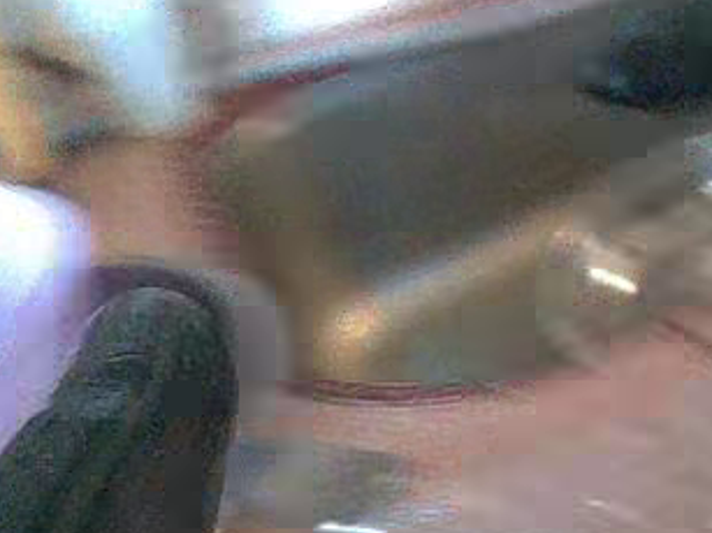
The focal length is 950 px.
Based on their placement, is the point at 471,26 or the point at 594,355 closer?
the point at 594,355

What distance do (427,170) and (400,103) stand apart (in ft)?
0.137

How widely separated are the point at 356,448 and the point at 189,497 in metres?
0.143

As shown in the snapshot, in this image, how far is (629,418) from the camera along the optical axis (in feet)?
0.667

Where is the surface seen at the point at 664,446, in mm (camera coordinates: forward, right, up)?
(192, 66, -39)

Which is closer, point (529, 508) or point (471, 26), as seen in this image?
point (529, 508)

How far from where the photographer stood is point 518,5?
1.729ft

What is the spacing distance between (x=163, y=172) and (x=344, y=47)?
0.134m

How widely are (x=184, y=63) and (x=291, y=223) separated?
9.5 cm

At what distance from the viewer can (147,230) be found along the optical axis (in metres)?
0.396

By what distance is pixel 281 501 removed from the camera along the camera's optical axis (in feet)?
0.718

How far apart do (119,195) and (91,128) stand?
0.320 ft

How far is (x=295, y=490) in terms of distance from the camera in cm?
22.1

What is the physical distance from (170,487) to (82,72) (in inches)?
19.58

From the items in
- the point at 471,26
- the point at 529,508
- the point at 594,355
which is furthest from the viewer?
the point at 471,26

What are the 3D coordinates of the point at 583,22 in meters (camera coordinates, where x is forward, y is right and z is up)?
(0.535, 0.131, 0.139)

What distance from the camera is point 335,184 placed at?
52.1 cm

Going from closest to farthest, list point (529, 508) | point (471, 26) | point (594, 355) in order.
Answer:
point (529, 508)
point (594, 355)
point (471, 26)

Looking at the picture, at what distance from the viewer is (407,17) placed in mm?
559

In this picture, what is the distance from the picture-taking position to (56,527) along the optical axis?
6.7 centimetres

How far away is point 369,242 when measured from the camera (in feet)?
1.754

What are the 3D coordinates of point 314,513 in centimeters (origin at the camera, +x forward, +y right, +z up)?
(21.1, -0.9, -5.7)
